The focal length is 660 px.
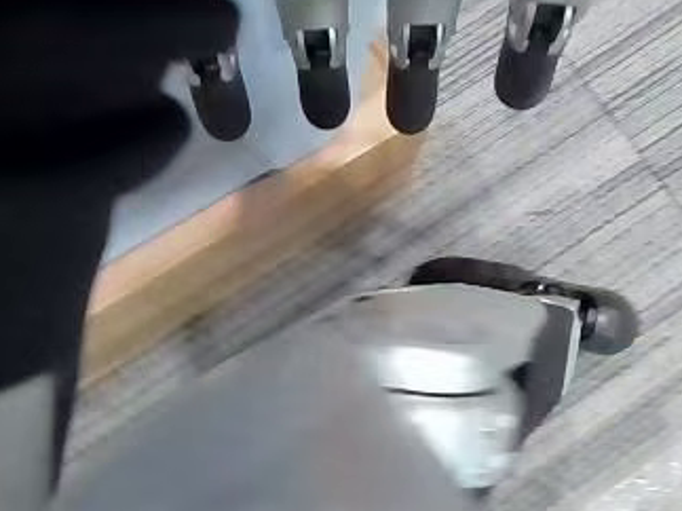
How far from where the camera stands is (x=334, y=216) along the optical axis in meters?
0.553

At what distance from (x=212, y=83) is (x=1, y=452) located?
114 mm

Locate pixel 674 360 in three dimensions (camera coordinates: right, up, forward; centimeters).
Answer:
(27.5, -8.7, 56.9)

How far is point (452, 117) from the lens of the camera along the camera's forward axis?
23.91 inches

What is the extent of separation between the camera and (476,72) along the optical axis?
61.2 cm

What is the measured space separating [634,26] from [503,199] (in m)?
0.200

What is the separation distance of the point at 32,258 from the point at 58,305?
1.6 centimetres

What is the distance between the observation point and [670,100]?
1.975 feet

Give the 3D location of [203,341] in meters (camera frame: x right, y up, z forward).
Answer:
(-0.121, -0.075, 0.579)

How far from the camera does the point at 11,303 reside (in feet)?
0.219

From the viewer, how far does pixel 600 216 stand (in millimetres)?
589

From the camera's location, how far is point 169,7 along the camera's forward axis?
0.063 m

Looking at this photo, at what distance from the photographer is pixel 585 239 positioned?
0.586m

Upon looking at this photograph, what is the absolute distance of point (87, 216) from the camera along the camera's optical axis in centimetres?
6.4

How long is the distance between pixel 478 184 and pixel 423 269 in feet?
0.314

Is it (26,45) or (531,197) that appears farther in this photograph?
(531,197)

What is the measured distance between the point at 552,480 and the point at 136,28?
56.9 cm

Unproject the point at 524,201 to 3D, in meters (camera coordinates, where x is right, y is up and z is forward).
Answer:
(0.161, 0.047, 0.593)
